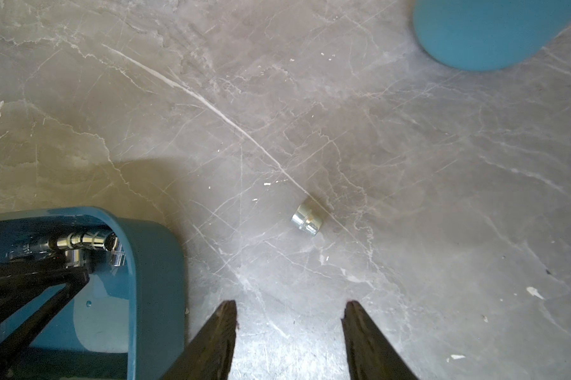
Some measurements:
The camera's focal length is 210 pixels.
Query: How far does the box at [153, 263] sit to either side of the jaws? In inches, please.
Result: 3.8 inches to the left
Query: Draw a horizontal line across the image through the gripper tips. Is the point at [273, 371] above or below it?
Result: Below
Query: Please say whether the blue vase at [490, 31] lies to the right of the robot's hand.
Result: Yes
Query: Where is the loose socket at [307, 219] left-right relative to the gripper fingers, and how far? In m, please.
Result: 0.018 meters to the right
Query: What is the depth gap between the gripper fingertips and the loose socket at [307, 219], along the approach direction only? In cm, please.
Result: About 8.1 centimeters
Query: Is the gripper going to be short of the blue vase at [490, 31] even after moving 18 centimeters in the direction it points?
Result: No
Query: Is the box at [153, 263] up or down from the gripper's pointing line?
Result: Down
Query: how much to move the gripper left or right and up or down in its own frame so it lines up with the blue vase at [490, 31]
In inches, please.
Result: 5.3 inches to the right; 4.4 inches up
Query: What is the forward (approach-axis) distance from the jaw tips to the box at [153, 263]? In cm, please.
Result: About 5.6 centimeters
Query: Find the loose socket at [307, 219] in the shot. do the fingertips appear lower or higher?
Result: Lower
